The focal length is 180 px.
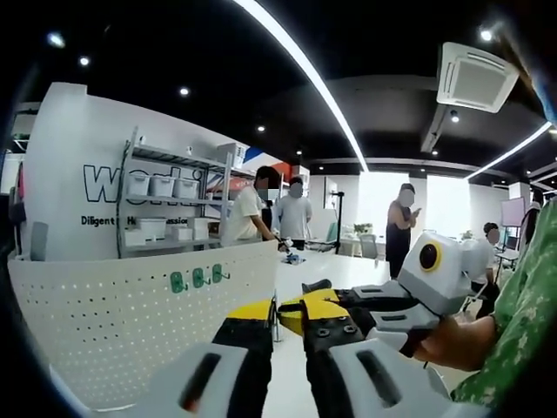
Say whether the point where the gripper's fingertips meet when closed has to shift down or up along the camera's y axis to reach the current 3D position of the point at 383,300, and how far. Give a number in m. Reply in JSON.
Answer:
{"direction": "down", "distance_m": 0.027}

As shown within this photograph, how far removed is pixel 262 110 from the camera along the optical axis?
9.592 feet

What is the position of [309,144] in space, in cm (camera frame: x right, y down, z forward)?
(64.9, -179.7, 456.4)

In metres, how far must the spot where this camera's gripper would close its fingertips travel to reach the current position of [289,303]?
0.021

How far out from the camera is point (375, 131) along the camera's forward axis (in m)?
3.305

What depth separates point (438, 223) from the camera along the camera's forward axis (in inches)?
161.75

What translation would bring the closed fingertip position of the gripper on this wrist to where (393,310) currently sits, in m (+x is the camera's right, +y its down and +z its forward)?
(0.101, 0.037, 0.004)

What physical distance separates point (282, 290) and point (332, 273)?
50.4cm

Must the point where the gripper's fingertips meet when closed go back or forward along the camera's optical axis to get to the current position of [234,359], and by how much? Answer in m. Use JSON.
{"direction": "back", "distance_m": 0.070}

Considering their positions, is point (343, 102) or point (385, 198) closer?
point (343, 102)

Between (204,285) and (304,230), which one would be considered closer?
(204,285)

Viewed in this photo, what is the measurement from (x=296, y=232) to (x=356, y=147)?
2161 mm

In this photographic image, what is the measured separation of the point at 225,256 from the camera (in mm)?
399

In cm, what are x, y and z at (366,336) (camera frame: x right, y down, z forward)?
(5.8, 8.7, 10.0)

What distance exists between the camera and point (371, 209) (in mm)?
5381

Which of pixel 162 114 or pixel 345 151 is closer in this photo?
pixel 162 114

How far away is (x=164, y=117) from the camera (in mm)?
2078

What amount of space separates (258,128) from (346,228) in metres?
2.767

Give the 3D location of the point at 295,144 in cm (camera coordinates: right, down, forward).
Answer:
(28.3, -179.2, 457.4)

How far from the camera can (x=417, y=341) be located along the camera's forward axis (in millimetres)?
92

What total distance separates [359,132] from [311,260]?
3.229m

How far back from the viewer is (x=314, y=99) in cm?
251.3

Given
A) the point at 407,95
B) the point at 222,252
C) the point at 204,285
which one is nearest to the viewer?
the point at 204,285

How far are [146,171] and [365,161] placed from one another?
5149mm

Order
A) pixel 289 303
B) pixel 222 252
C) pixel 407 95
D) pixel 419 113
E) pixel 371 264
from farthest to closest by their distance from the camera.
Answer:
pixel 419 113, pixel 407 95, pixel 371 264, pixel 222 252, pixel 289 303

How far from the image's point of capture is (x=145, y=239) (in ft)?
5.796

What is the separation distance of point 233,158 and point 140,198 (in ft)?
5.358
